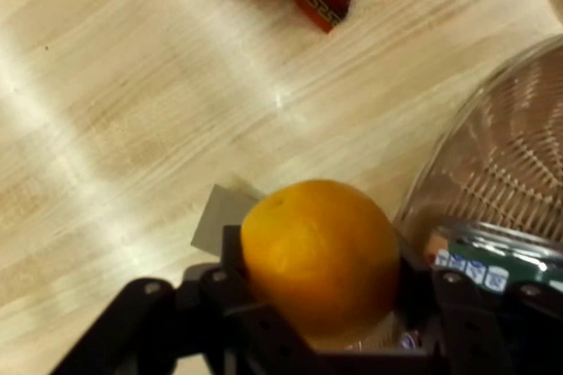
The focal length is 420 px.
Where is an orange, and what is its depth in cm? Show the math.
Pixel: (321, 252)
Opposite edges: (263, 199), (385, 317)
Size in the image = √((385 - 263)² + (317 - 199)²) = 170 px
Physical size ≈ 5.4 cm
Depth = focal length · physical size / size in the image = 420 · 5.4 / 170 = 13.3 cm
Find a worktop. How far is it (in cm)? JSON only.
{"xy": [142, 114], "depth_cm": 28.2}
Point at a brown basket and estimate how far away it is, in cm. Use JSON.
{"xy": [509, 143], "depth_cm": 22.2}
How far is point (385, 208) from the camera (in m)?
0.247
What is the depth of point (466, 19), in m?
0.223
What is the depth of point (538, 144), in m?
0.218
